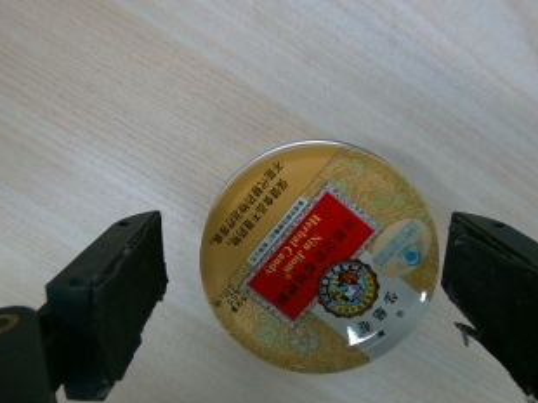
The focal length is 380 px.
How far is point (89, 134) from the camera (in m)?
0.13
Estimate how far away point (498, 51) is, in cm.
12.2
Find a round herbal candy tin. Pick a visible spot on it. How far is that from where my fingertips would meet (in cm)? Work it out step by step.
Where the fingertips would meet: at (299, 230), depth ~ 11.2 cm
Round herbal candy tin: at (320, 256), depth ~ 11.0 cm
Forward = object depth - fingertip depth = 11.0 - 11.2 = -0.2 cm
Right of the fingertips ~ 0.6 cm
Down from the fingertips ~ 0.7 cm
Distance = sqrt(forward**2 + right**2 + down**2) = sqrt((-0.2)**2 + 0.6**2 + 0.7**2) = 0.9 cm
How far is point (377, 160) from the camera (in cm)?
10.6
